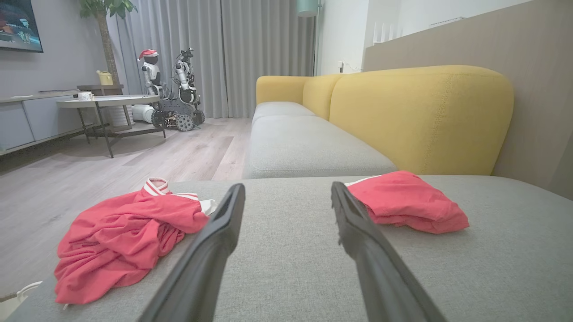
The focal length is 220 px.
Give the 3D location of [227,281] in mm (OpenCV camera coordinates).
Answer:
(-73, 138, 270)

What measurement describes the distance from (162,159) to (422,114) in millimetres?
1791

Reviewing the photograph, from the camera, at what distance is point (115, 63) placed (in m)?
2.784

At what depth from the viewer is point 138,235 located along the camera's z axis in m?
0.286

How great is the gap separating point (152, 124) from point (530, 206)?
11.125 ft

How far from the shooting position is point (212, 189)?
0.499 meters

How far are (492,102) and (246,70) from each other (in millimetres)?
3464

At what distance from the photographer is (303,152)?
812mm

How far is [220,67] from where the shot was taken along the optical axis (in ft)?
11.420

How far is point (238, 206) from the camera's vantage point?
91mm

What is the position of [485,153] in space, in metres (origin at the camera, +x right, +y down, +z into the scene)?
(0.679, -0.059, 0.725)

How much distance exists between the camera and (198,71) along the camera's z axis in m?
3.464

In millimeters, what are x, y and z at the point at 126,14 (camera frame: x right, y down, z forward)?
(-2354, -2307, 3092)

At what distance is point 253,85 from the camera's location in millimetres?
3638

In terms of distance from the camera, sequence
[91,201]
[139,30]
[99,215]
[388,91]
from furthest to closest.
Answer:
1. [139,30]
2. [91,201]
3. [388,91]
4. [99,215]

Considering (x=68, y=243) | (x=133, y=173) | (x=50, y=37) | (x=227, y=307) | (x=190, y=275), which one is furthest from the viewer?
(x=50, y=37)

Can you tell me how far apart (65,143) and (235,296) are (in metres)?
2.900

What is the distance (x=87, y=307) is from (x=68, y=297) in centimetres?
2.3

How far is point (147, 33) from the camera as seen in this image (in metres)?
3.213

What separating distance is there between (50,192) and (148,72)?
2.486 meters

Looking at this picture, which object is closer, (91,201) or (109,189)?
(91,201)

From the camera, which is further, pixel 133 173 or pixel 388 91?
pixel 133 173

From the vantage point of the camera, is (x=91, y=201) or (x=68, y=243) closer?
(x=68, y=243)
